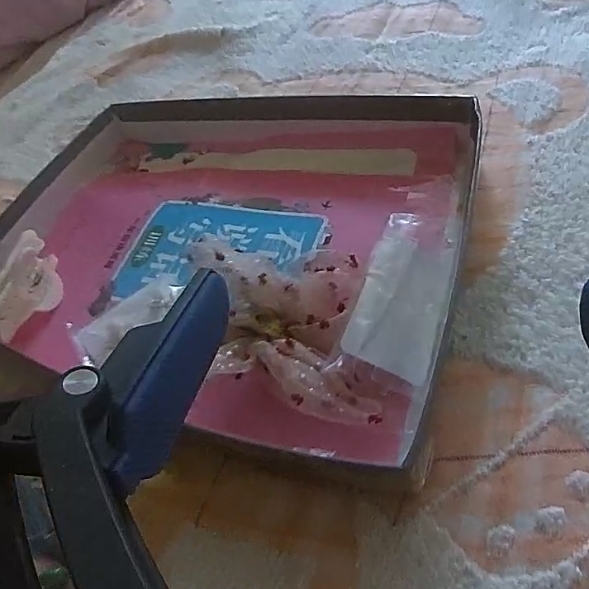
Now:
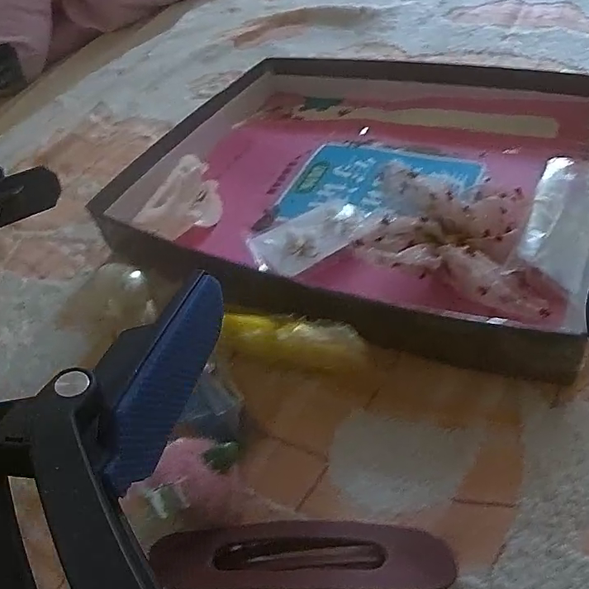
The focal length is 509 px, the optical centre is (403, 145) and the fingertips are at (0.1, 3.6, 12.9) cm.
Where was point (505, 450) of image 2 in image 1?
[338, 577]
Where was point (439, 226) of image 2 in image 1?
[252, 317]
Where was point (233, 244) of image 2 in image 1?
[61, 339]
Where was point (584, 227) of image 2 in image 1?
[432, 297]
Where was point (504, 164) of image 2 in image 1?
[350, 215]
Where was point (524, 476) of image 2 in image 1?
out of view
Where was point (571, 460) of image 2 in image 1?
out of view
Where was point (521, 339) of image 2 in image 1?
[334, 464]
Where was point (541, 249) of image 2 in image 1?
[371, 338]
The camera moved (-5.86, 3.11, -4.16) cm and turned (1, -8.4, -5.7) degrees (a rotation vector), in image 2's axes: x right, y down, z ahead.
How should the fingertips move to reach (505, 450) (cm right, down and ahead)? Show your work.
In image 1: (338, 577)
Lens distortion: too large to triangulate
Estimated depth: about 17.0 cm
Right of the camera: about 4.0 cm
Down from the camera: about 12.0 cm
Offset = (right, down, depth) - fingertips = (4.0, 12.0, 17.0) - (0.1, 3.6, 12.9) = (3.9, 8.4, 4.1) cm
Between the fingers? no
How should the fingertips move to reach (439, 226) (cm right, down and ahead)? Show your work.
In image 1: (252, 317)
Lens distortion: too large to triangulate
Estimated depth: about 24.9 cm
Right of the camera = (x - centre x) * depth / focal length = (439 - 403) * 24.9 / 509 = 1.8 cm
Down from the camera = (y - centre y) * depth / focal length = (226 - 145) * 24.9 / 509 = 4.0 cm
Offset = (right, down, depth) - fingertips = (1.8, 4.0, 24.9) - (0.1, 3.6, 12.9) = (1.7, 0.4, 12.0) cm
Between the fingers? no
